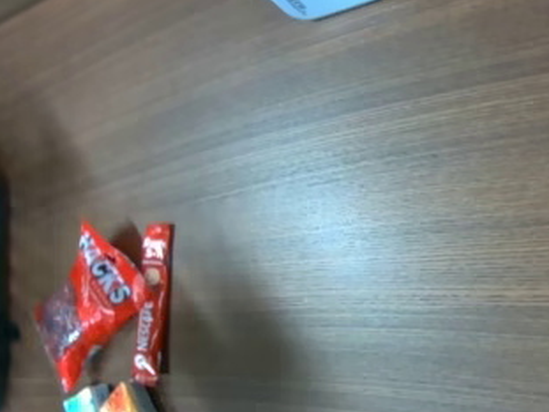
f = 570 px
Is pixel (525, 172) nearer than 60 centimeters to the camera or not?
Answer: yes
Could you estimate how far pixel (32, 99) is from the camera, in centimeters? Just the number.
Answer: 75.6
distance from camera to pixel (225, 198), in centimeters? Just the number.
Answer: 53.3
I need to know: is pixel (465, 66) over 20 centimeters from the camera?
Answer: yes
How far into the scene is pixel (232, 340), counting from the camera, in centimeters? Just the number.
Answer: 51.4
